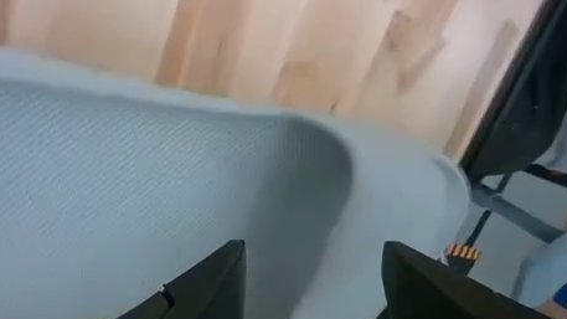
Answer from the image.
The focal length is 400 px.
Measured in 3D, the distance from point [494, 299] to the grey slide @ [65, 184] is 12 centimeters.
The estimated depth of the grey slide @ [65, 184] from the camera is 13 centimeters.
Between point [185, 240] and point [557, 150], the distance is 68 centimeters.
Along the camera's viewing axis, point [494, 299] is 7 centimeters out.
